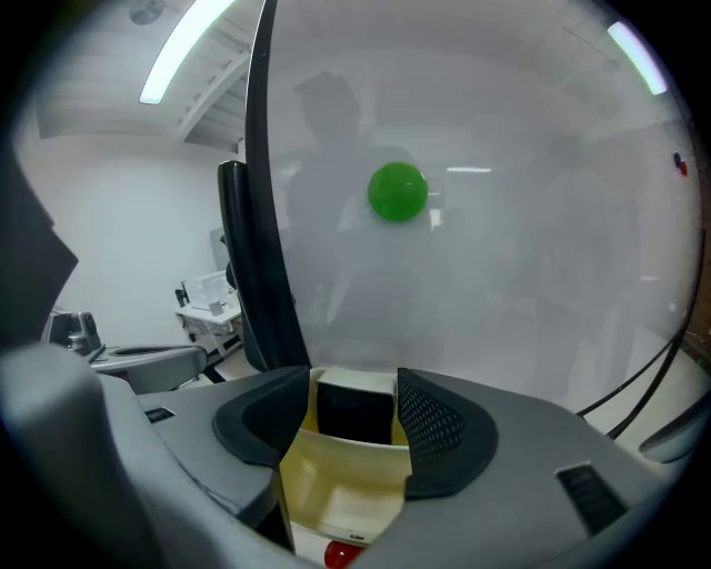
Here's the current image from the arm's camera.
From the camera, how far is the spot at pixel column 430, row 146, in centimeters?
6.7
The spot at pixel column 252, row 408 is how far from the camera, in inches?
2.4
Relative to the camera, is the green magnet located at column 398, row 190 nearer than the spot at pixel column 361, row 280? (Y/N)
Y
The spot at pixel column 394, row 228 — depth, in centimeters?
8.3
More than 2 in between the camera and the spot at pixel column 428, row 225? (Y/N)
Y
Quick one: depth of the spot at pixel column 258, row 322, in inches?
4.5
